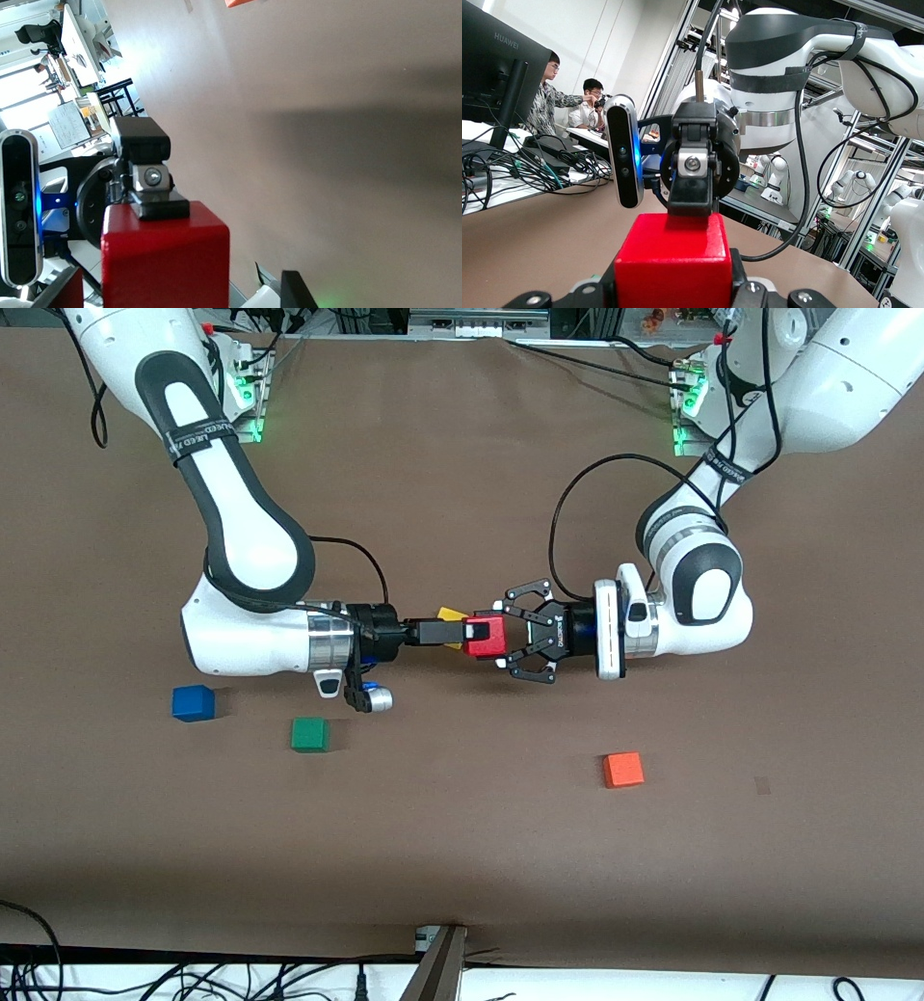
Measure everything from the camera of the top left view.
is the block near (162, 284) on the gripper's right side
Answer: No
